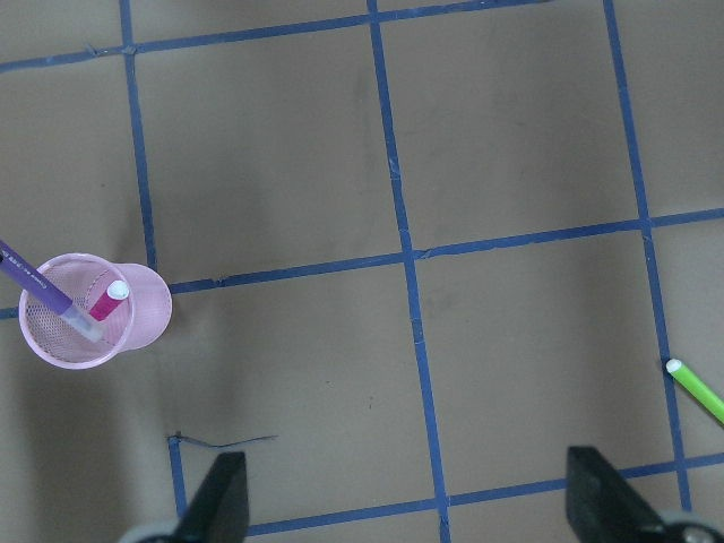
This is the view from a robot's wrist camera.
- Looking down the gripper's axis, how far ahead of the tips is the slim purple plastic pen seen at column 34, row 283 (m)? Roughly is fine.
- Roughly 0.19 meters ahead of the tips.
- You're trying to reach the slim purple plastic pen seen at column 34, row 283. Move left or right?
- Looks like left.
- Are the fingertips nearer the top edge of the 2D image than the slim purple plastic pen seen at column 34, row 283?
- No.
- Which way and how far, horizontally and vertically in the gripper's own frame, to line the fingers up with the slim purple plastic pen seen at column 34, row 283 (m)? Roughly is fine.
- The gripper should go 0.23 meters left and 0.03 meters up.
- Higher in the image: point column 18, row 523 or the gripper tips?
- In the image, the gripper tips appear higher than point column 18, row 523.
